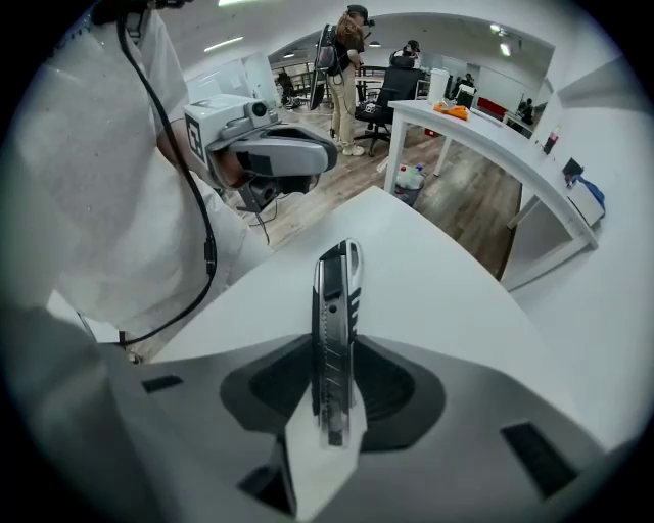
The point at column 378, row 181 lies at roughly 1311 millimetres from the camera.
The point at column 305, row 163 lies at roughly 112 millimetres from the camera.
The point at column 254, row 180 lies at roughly 164 millimetres from the camera.
